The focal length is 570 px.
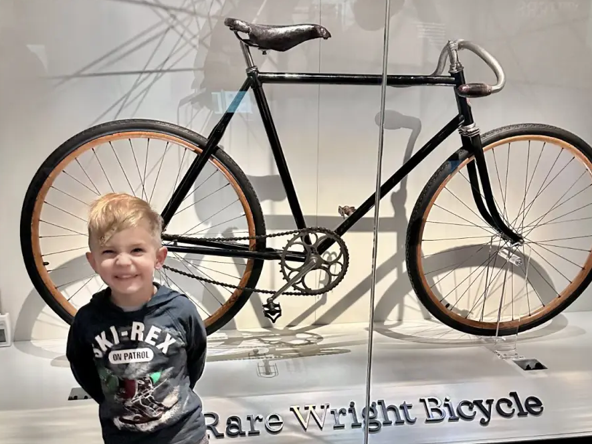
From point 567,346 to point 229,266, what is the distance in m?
1.34

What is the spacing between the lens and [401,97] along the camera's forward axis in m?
2.07

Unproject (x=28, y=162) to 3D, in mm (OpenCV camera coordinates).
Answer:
(-910, -204, 1924)

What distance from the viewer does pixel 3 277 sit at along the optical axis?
2027mm

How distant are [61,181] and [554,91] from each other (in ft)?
6.03

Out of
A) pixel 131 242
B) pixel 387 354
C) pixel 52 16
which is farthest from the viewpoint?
pixel 387 354

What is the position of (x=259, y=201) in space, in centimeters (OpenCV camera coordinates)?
(-13, -8, 211)

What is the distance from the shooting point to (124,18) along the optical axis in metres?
1.84

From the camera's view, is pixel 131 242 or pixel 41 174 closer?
pixel 131 242

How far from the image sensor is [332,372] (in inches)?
77.9

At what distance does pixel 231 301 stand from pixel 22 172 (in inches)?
33.3

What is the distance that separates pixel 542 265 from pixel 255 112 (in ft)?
4.46

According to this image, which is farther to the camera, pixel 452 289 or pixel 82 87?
pixel 452 289

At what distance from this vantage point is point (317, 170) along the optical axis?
211 centimetres

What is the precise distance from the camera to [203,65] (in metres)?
1.93

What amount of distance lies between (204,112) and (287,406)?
3.33 ft

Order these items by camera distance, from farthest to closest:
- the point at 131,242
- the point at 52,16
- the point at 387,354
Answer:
the point at 387,354 → the point at 52,16 → the point at 131,242

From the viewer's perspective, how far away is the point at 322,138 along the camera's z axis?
207 cm

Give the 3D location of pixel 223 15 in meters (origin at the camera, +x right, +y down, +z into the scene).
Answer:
(-0.24, -0.69, 1.90)

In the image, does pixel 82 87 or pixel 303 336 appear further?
pixel 303 336

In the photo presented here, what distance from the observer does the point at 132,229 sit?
43.2 inches

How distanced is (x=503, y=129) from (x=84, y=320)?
1570mm

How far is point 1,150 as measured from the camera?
6.22 feet
